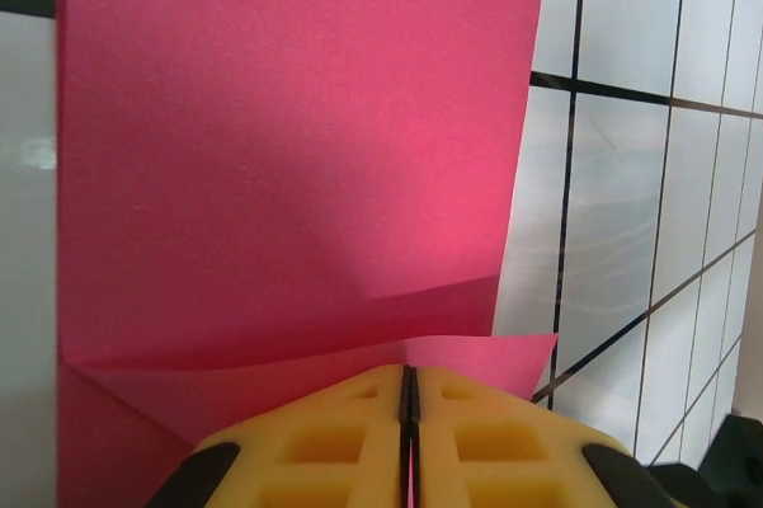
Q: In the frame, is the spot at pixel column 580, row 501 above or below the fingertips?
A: In the frame, the spot at pixel column 580, row 501 is below the fingertips.
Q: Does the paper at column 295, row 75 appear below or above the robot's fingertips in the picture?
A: The paper at column 295, row 75 appears above the robot's fingertips in the picture.
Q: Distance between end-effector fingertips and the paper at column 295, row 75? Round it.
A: 0.06 metres from the fingertips.
